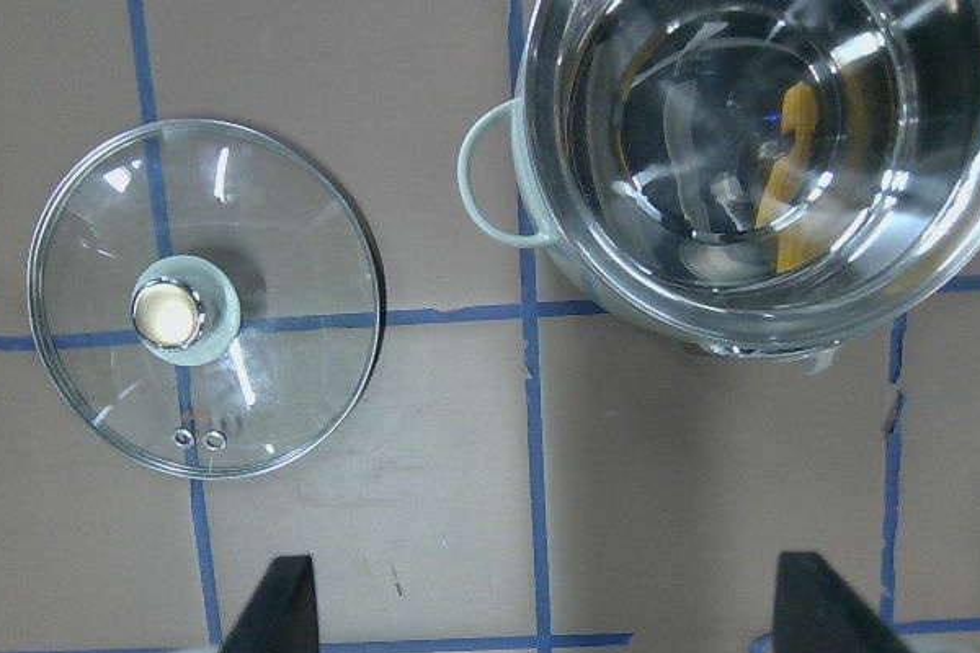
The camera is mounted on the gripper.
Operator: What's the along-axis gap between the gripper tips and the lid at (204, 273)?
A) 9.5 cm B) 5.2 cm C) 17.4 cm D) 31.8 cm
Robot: D) 31.8 cm
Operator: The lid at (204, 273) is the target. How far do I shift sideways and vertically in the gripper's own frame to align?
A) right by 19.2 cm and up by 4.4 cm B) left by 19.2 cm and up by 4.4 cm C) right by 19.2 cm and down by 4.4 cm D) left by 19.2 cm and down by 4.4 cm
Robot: B) left by 19.2 cm and up by 4.4 cm
